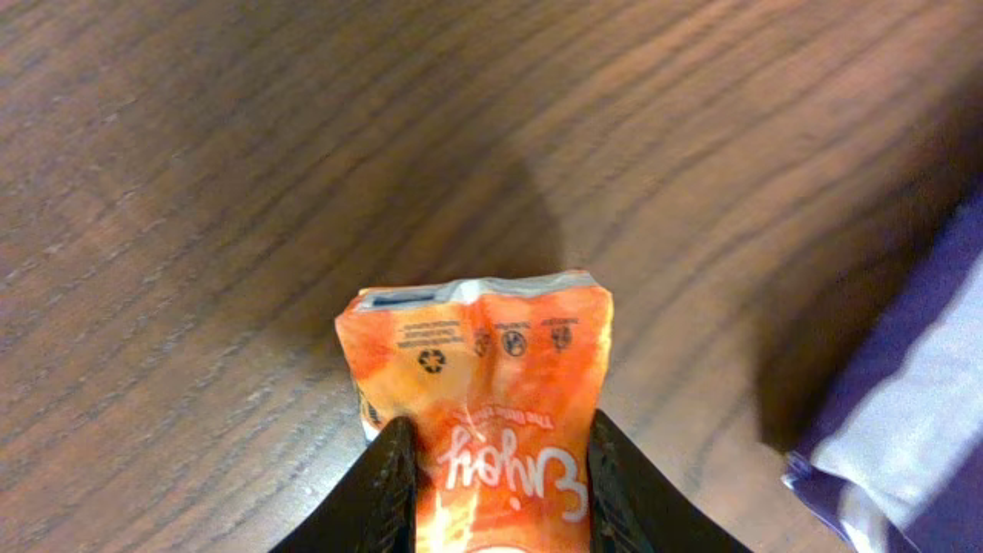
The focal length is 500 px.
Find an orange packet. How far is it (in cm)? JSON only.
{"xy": [476, 354], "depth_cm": 8.5}
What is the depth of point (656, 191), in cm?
12.1
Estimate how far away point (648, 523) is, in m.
0.061
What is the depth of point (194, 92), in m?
0.103
